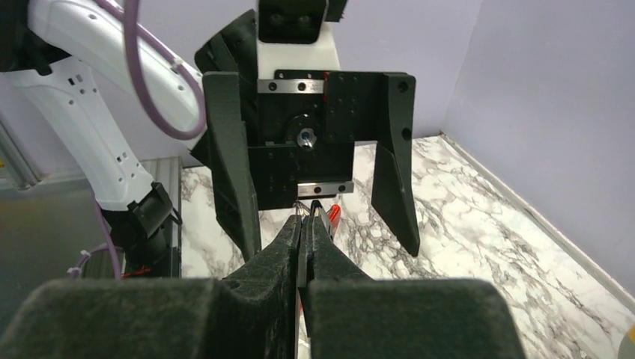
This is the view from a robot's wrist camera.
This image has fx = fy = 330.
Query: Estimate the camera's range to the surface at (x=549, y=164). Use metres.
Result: 0.669 m
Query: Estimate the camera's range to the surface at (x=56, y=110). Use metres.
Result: 0.355 m
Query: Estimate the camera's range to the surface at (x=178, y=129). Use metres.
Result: 0.326 m
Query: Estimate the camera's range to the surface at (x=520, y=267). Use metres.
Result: 0.591 m
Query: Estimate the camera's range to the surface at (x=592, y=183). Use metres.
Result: 0.592 m
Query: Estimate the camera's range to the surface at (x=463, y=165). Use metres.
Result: 0.827 m
